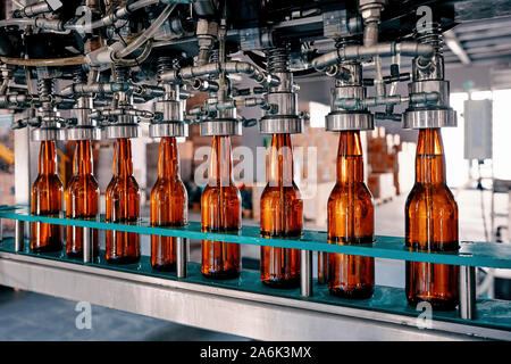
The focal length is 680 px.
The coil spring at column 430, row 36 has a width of 3.6 centimeters.
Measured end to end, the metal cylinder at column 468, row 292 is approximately 6.3 centimeters.
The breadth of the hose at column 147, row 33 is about 1.2 centimeters.
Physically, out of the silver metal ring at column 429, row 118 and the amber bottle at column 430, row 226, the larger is the amber bottle.
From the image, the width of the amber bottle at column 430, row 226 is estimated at 6.4 centimeters.
